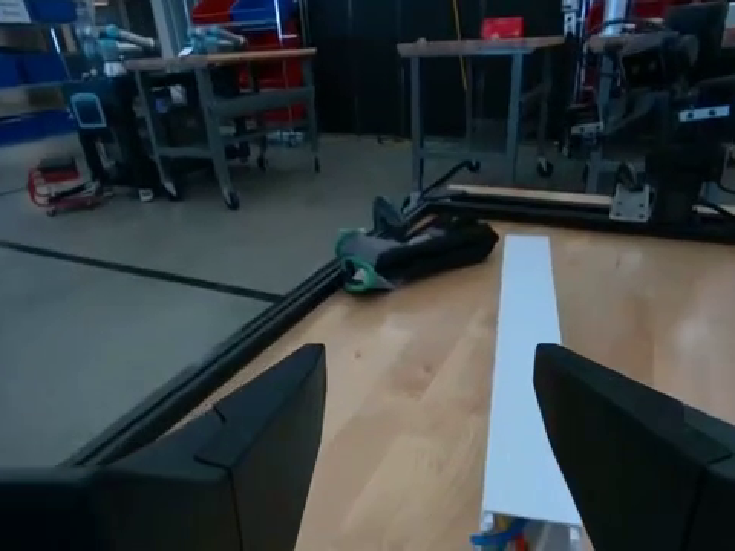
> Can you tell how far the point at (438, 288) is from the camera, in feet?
1.9
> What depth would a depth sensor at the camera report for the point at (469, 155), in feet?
10.6
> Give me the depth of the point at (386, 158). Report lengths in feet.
14.2
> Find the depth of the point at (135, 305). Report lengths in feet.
7.4
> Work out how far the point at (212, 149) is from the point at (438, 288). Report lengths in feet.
10.3
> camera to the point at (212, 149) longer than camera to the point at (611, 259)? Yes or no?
Yes.
